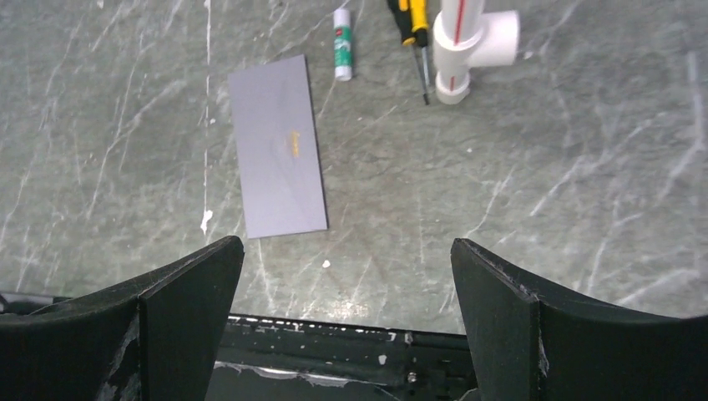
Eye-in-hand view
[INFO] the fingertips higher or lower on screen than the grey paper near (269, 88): Lower
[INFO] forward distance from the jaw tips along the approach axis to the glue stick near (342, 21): 36.0 cm
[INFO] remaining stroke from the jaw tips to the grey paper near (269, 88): 32.6 cm
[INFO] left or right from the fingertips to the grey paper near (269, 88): Left
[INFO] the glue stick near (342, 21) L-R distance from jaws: 1.7 cm left
